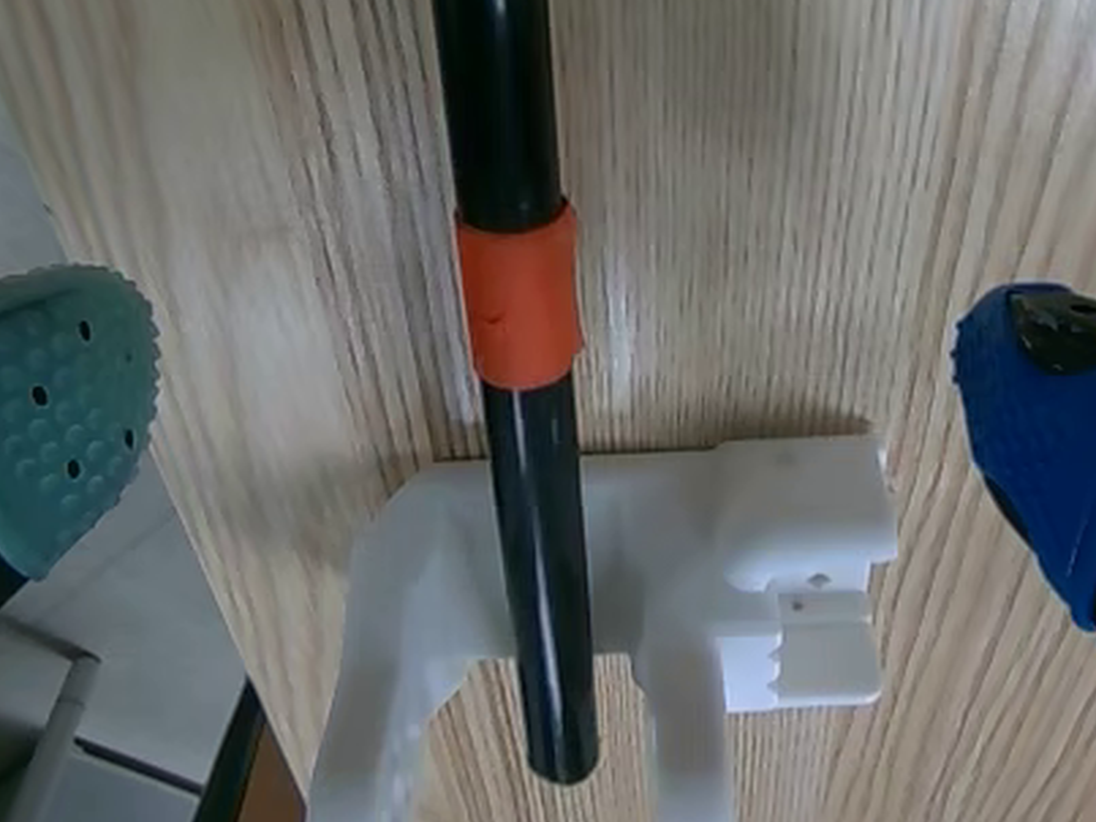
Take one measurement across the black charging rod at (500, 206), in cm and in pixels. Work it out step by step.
Physical size ≈ 1.2 cm
Endpoints: (456, 212), (567, 199)
Size in pixels = sqrt((567 - 456)^2 + (212 - 199)^2) = 112 px
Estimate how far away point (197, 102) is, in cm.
13.3
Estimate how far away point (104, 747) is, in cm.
165.5
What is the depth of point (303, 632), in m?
0.203
